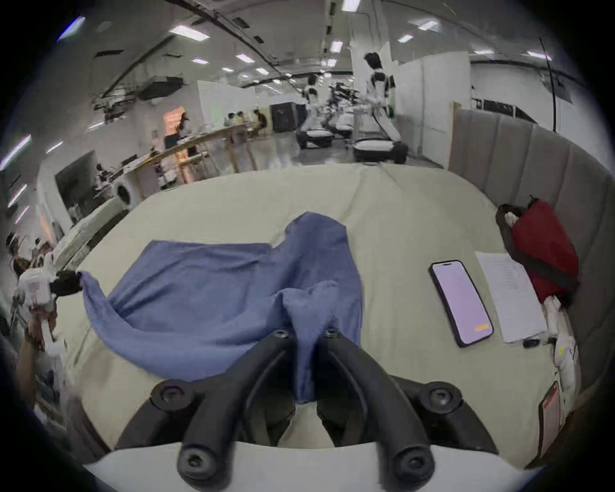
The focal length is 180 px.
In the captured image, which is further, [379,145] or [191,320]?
[379,145]

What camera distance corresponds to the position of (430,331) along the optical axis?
0.204 m

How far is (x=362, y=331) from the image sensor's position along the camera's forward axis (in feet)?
0.737

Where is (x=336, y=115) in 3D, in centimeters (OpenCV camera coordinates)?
(72.7, -324.4, 374.0)

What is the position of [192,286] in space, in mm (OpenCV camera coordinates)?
(-229, 80, 309)

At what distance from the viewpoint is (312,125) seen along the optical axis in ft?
10.176

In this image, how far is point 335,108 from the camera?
3.600 m

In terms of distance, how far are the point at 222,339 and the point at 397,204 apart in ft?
1.686

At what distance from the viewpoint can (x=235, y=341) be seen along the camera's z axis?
0.570 feet

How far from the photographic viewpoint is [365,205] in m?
0.479

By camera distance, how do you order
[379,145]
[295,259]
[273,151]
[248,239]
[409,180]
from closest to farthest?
[295,259]
[248,239]
[409,180]
[379,145]
[273,151]

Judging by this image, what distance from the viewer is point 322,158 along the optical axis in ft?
8.761

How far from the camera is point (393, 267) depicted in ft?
0.998

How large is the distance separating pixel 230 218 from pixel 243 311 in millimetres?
333

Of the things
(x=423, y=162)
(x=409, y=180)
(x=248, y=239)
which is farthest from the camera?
(x=423, y=162)

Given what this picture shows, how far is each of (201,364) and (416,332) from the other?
0.274 meters

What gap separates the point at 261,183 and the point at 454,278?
730 millimetres

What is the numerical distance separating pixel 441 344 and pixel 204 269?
44.6 cm

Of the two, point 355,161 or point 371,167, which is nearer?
point 371,167

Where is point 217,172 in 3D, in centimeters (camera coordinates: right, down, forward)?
(-169.6, -137.9, 295.8)

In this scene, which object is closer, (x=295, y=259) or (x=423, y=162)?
(x=295, y=259)

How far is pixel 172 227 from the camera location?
20.89 inches

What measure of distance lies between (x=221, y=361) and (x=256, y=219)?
0.388 m
